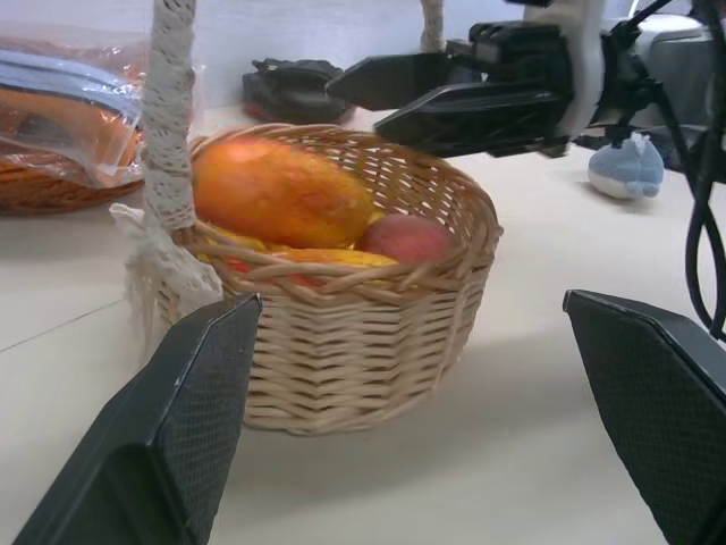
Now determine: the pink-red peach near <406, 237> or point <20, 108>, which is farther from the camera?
point <20, 108>
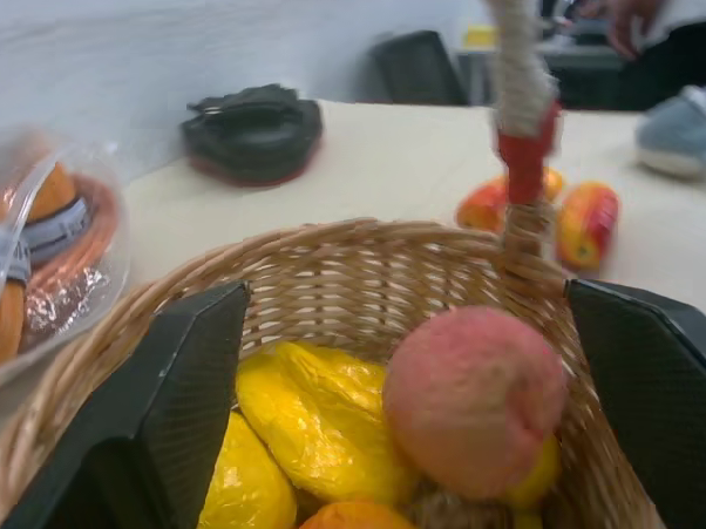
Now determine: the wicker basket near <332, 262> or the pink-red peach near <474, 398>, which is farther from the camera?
wicker basket
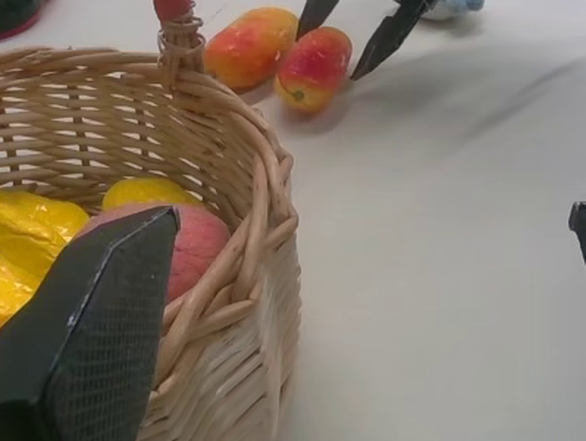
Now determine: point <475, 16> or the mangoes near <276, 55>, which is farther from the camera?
point <475, 16>
